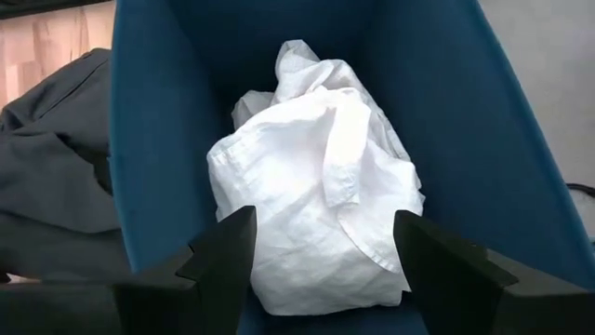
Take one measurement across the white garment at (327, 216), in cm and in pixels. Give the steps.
Physical size ≈ 30.7 cm
Edges: (265, 93), (372, 304)
Size in pixels = sqrt((372 - 265)^2 + (304 - 93)^2) = 237 px
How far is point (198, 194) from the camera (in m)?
0.293
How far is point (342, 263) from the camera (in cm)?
29.9
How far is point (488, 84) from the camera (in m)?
0.244
